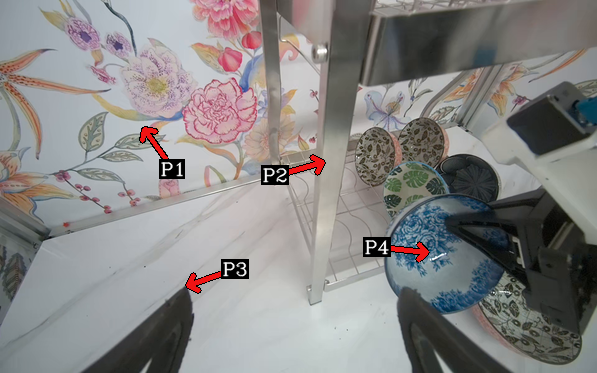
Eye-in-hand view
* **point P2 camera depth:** 14.5 cm
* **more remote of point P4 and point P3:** point P3
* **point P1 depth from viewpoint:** 41.7 cm
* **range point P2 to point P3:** 35.6 cm
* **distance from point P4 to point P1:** 51.4 cm
